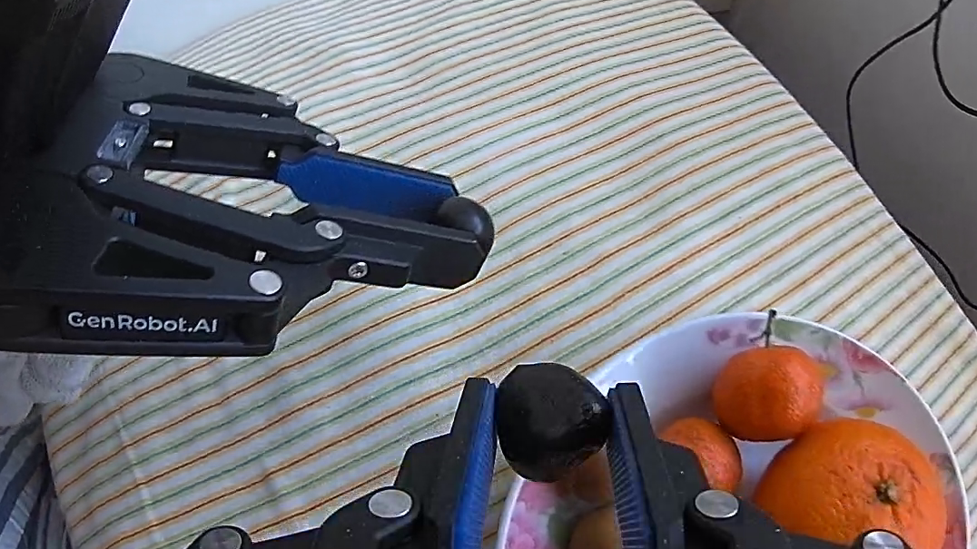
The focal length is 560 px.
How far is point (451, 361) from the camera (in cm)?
21.5
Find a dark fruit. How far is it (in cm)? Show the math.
Pixel: (553, 418)
Edges: (507, 459), (586, 380)
Span in pixels = √((586 - 507)² + (459 - 380)²) = 112 px
Real span ≈ 2.3 cm
Depth = focal length × real span / span in pixels = 560 × 2.3 / 112 = 11.5 cm
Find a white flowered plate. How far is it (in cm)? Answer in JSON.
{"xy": [675, 365], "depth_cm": 19.1}
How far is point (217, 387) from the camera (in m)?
0.199
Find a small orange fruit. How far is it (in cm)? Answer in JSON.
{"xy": [720, 459], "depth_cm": 15.8}
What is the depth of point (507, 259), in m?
0.243
